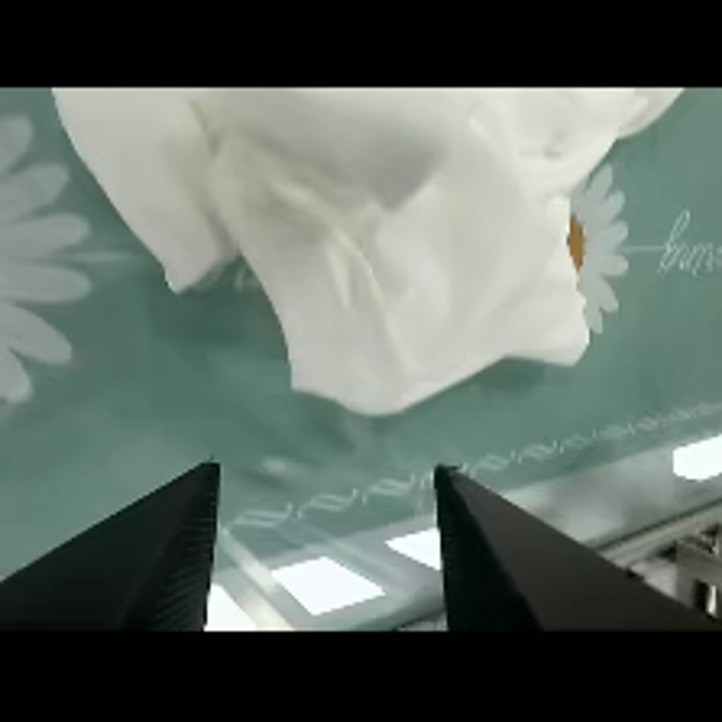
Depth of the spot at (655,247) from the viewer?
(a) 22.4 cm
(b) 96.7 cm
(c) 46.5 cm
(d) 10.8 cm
(c) 46.5 cm
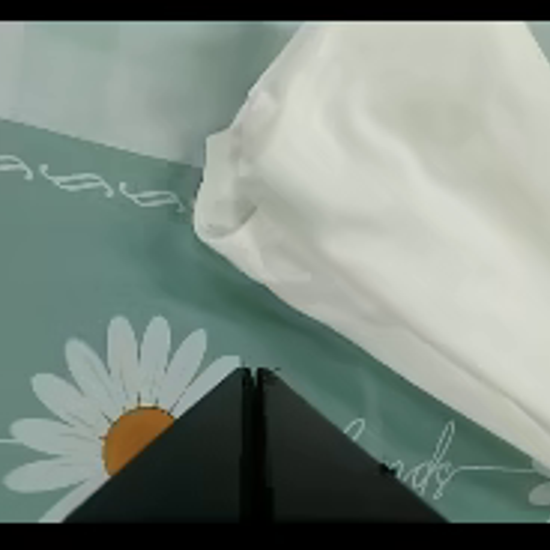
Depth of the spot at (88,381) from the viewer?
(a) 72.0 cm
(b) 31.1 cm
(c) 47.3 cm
(b) 31.1 cm
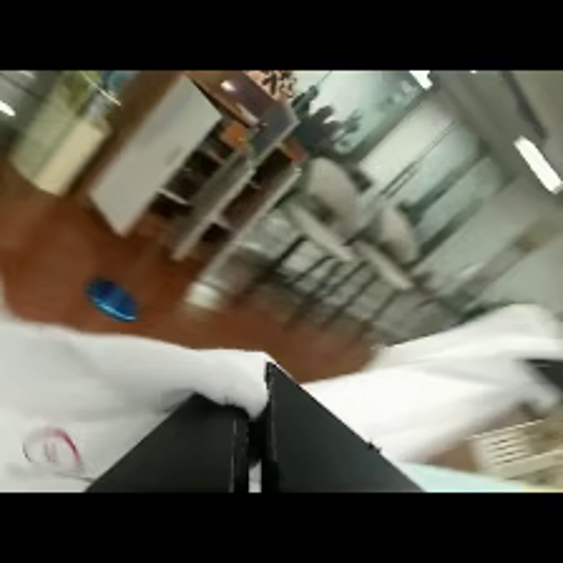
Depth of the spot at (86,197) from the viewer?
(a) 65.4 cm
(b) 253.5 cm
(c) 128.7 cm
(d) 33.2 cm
(b) 253.5 cm
